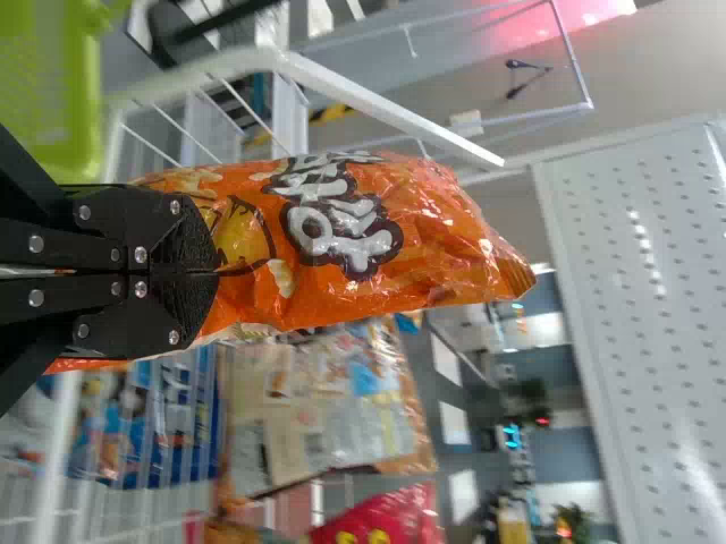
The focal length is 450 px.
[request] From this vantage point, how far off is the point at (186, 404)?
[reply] 46.3cm
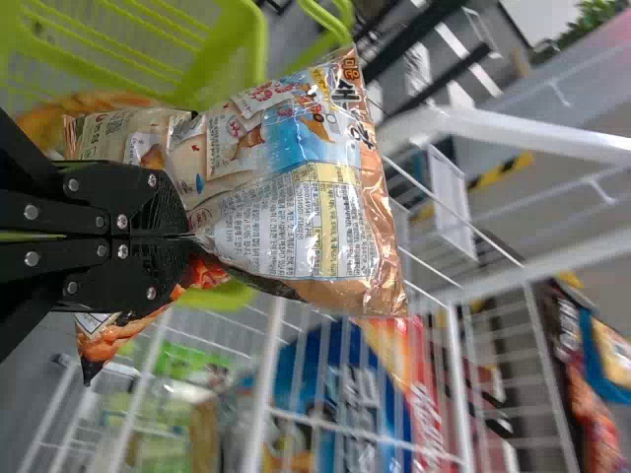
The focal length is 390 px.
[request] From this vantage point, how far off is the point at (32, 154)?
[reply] 9.7cm
